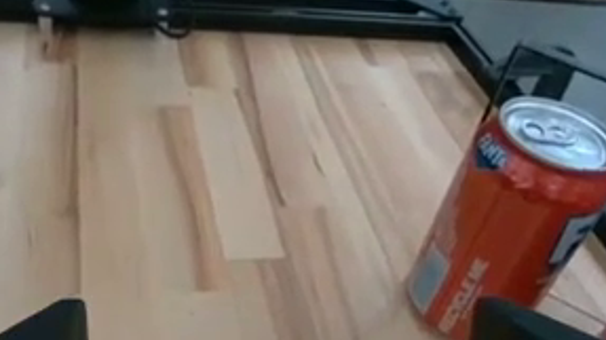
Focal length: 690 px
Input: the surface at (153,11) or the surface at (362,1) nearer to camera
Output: surface at (153,11)
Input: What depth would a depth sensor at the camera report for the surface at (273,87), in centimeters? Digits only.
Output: 63.1
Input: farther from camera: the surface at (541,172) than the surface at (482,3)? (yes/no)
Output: No
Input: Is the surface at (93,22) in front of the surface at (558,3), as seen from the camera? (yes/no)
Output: Yes
